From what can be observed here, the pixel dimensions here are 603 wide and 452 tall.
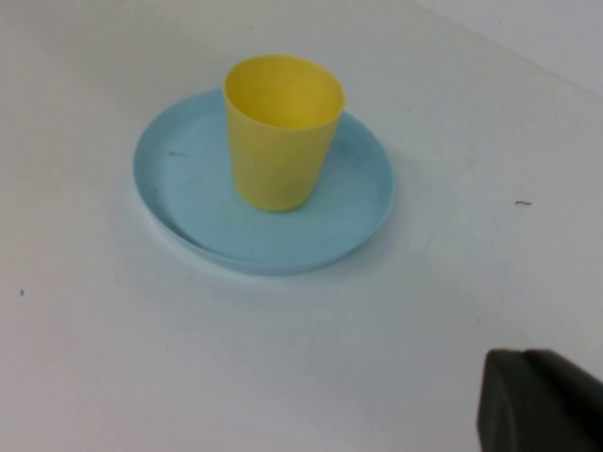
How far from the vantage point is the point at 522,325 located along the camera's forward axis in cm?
34.8

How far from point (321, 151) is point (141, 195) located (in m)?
0.118

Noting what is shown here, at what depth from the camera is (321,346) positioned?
32.3cm

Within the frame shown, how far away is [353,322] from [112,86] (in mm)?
266

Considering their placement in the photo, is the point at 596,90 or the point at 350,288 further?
the point at 596,90

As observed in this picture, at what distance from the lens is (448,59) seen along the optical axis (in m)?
0.523

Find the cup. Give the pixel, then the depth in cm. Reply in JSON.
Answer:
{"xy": [281, 132], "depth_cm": 31.6}

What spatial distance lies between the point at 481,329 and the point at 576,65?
308mm

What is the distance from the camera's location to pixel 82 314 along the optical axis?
1.046ft

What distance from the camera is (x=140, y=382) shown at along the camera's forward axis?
0.979 ft

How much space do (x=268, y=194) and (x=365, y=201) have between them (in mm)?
73

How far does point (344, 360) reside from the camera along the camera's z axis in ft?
1.048

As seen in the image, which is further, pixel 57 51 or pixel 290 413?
pixel 57 51

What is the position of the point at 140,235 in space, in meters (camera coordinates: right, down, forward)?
(-0.096, 0.002, 0.357)

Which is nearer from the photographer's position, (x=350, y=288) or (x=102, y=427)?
(x=102, y=427)

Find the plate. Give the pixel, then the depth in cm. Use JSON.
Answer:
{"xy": [180, 173], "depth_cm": 39.2}

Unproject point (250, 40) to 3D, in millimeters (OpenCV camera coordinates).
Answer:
(-39, -170, 507)

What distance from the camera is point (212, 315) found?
32.8cm

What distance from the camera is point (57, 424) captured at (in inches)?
11.06
